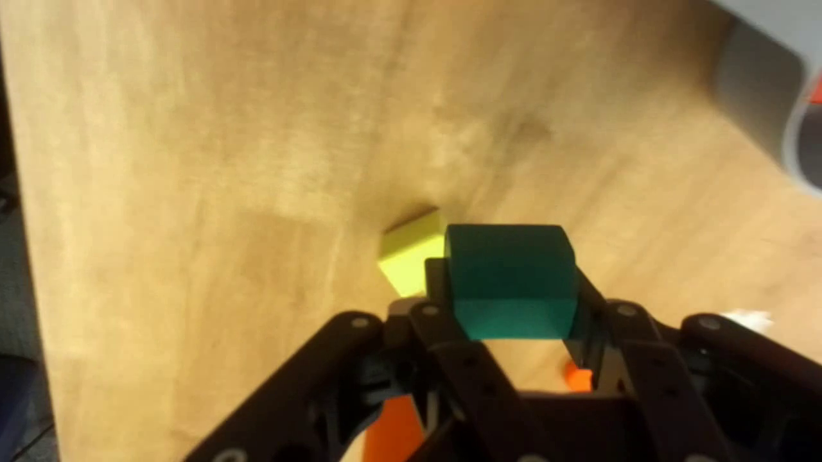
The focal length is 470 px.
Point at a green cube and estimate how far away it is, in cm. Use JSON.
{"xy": [510, 314], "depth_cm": 14.1}
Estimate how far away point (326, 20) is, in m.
0.18
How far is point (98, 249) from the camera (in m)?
0.24
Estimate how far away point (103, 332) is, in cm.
27.2
